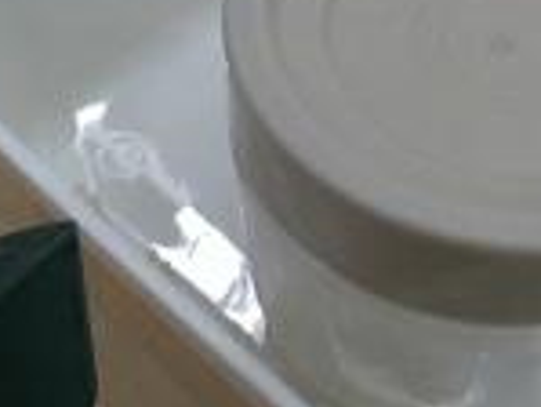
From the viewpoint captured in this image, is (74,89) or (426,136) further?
(74,89)

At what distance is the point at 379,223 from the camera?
0.09m

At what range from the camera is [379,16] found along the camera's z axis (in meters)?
0.11

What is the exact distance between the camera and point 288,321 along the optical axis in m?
0.16

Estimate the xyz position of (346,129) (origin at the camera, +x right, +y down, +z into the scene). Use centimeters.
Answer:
(1.0, -0.9, 10.0)

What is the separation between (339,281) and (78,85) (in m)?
0.12

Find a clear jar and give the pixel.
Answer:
[473, 223]

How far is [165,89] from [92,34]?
23 millimetres

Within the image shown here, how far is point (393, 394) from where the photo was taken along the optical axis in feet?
0.50

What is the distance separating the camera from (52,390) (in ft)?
0.28

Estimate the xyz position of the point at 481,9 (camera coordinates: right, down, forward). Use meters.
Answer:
(0.031, -0.029, 0.113)

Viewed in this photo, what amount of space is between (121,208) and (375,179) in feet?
0.38

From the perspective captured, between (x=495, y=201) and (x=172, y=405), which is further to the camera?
(x=172, y=405)

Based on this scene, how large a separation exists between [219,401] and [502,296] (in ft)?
0.31

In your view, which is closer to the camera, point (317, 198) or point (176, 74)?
point (317, 198)

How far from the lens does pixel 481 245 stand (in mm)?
88

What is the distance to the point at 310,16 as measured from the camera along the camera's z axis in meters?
0.11

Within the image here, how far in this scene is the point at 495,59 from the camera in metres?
0.11
